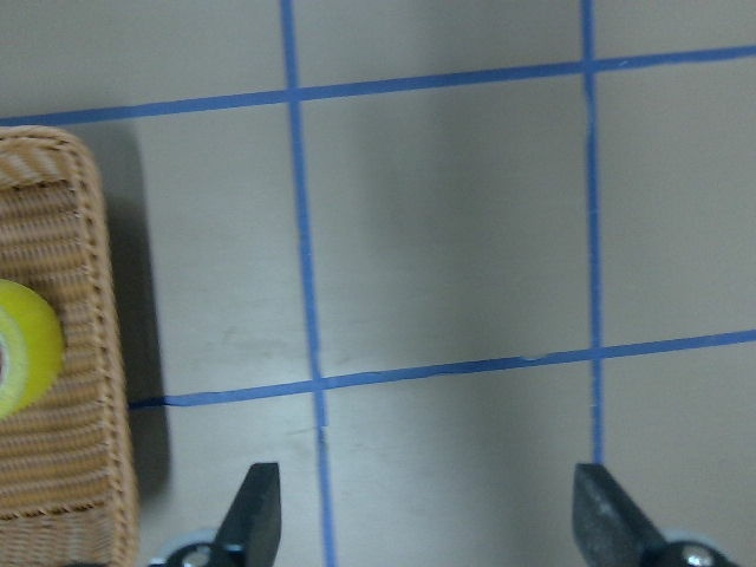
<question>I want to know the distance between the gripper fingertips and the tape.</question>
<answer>around 0.367 m</answer>
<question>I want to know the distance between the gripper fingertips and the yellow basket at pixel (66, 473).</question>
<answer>around 0.419 m</answer>
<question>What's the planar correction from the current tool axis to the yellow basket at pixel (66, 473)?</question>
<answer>left by 0.277 m and down by 0.131 m</answer>
